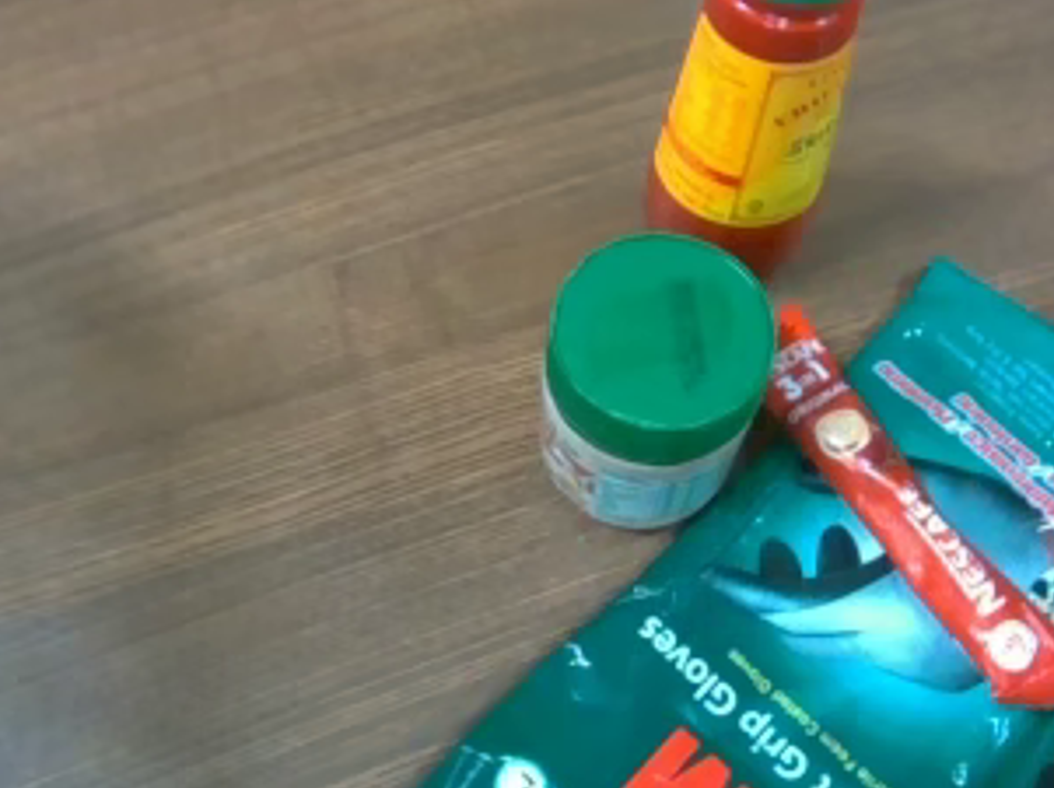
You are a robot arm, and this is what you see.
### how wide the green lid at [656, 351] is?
About 2.5 inches.

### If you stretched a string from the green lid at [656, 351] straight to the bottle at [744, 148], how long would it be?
The distance is about 3.1 inches.

